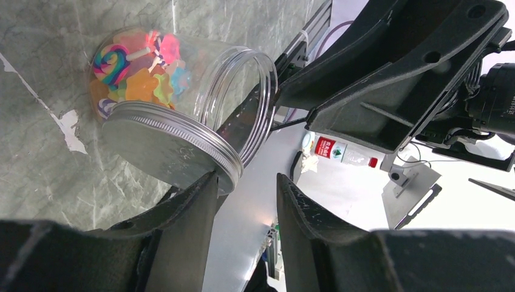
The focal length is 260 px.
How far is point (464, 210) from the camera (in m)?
1.152
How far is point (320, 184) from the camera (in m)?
1.575
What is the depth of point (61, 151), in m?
0.166
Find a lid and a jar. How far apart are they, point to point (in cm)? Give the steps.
Lid: pixel (165, 143), depth ≈ 13.3 cm
Jar: pixel (140, 86), depth ≈ 15.5 cm
Difference in the image plane ≈ 4.1 cm
Depth difference = 15.5 - 13.3 = 2.2 cm
Straight-line distance = √(difference in the image plane² + depth difference²) = √(4.1² + 2.2²) = 4.7 cm
